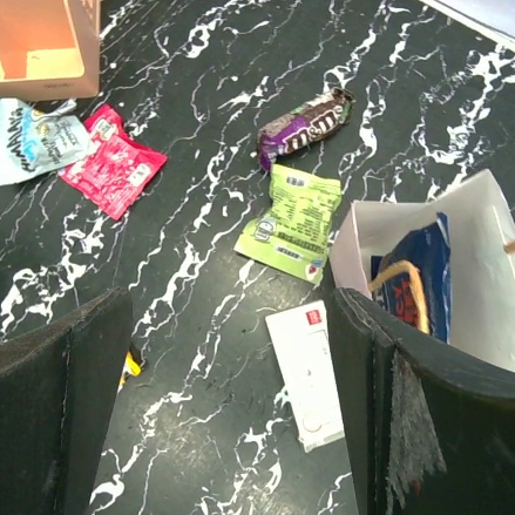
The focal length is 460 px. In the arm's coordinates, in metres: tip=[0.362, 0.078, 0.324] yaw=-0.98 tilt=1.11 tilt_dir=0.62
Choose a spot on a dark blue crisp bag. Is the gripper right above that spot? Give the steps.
Dark blue crisp bag: pixel (425, 248)
Going straight down, the gripper lands at: (256, 334)
Error right in the picture ~ 0.115 m
Error up in the picture ~ 0.048 m
Picture right, in the arm's axes = (cos(yaw), sin(yaw)) = (cos(-0.98), sin(-0.98)) = (0.557, -0.830)
Picture up, in the arm's axes = (-sin(yaw), cos(yaw)) = (0.830, 0.557)
Move = error right * picture right + error up * picture up = 0.115 * (0.557, -0.830) + 0.048 * (0.830, 0.557) = (0.104, -0.069) m
Target = tip + move = (0.362, 0.078) + (0.104, -0.069) = (0.466, 0.009) m
Distance to move = sqrt(0.104**2 + (-0.069)**2) = 0.125 m
Lined up (within 0.02 m)? 0.125 >= 0.02, so no
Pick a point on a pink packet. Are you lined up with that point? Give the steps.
Pink packet: pixel (112, 177)
Going straight down, the gripper lands at: (256, 334)
Error right in the picture ~ -0.146 m
Error up in the picture ~ 0.157 m
Picture right, in the arm's axes = (cos(yaw), sin(yaw)) = (cos(-0.98), sin(-0.98)) = (0.557, -0.830)
Picture up, in the arm's axes = (-sin(yaw), cos(yaw)) = (0.830, 0.557)
Move = error right * picture right + error up * picture up = -0.146 * (0.557, -0.830) + 0.157 * (0.830, 0.557) = (0.049, 0.209) m
Target = tip + move = (0.362, 0.078) + (0.049, 0.209) = (0.411, 0.287) m
Distance to move = sqrt(0.049**2 + 0.209**2) = 0.215 m
Lined up (within 0.02 m)? 0.215 >= 0.02, so no
